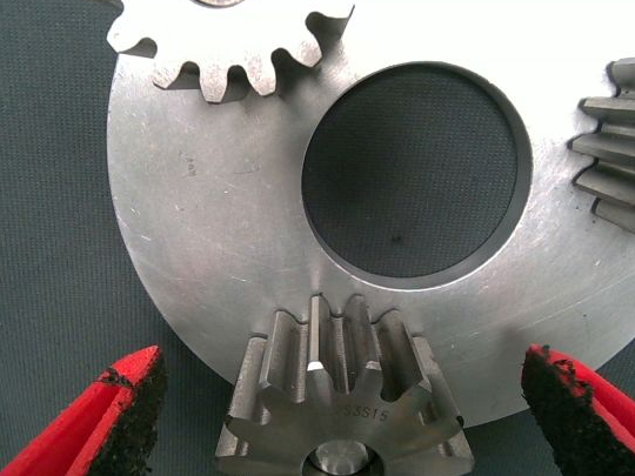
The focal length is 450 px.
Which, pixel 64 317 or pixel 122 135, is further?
pixel 64 317

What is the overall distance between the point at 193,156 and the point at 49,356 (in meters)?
0.073

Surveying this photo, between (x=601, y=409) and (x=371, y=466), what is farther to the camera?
(x=371, y=466)

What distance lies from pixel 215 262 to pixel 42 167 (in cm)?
4.7

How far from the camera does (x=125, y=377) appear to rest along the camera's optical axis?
82mm

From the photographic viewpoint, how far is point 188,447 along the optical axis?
0.132 meters

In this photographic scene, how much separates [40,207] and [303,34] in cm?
8.1

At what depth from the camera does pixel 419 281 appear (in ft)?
0.364

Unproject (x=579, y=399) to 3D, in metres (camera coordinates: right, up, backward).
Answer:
(0.046, -0.028, -0.080)

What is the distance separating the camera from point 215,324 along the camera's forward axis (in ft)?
0.360

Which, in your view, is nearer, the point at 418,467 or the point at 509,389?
the point at 418,467

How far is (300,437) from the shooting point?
0.088 meters

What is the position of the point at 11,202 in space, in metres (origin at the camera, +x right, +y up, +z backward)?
(-0.074, 0.009, -0.107)

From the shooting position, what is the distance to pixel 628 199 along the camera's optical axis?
0.268 ft

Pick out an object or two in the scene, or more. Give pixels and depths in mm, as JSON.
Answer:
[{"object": "round metal plate", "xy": [219, 260], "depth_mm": 104}]

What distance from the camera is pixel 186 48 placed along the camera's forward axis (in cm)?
6.6

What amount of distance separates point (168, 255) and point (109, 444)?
44mm

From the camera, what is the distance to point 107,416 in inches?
2.87
